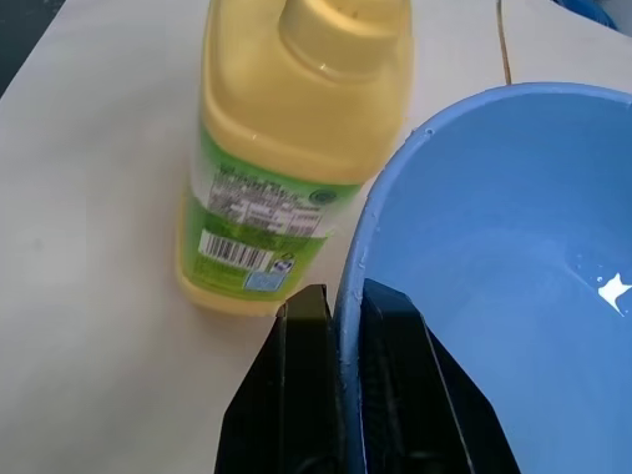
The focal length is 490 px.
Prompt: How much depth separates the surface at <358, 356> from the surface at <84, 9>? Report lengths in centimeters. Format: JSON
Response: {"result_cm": 24.7}

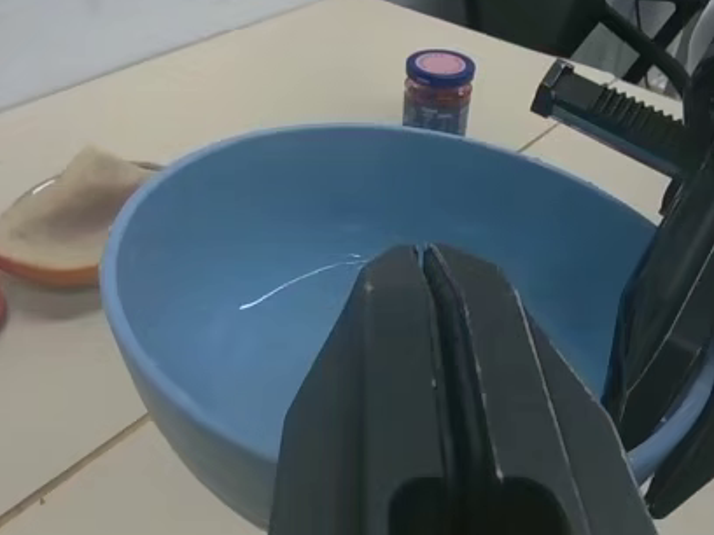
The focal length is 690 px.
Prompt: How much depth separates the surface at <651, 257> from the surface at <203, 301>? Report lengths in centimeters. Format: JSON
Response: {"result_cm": 5.1}

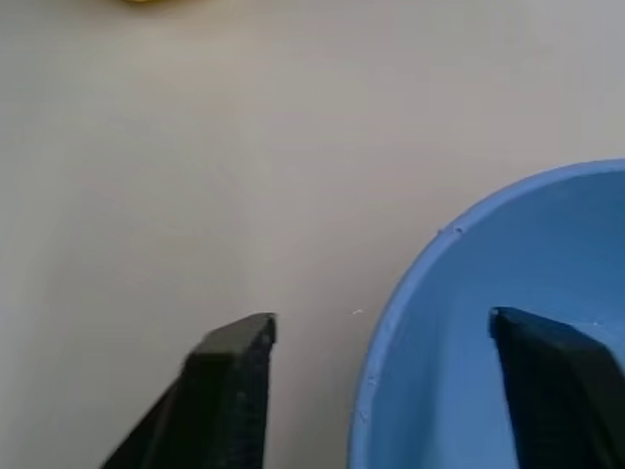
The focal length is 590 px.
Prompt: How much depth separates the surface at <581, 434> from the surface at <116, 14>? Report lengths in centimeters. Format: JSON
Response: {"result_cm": 13.9}

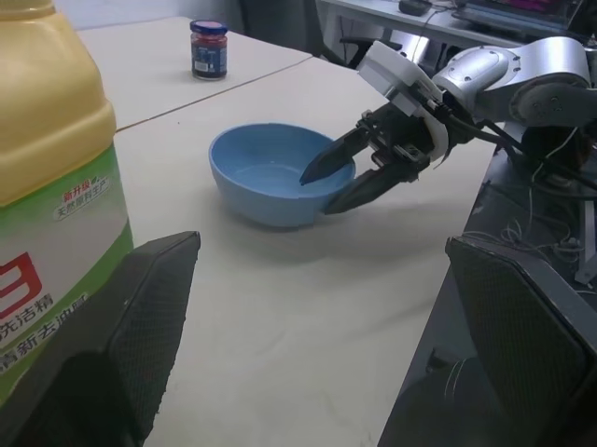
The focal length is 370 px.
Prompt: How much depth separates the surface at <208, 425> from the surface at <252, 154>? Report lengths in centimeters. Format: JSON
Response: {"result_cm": 17.8}

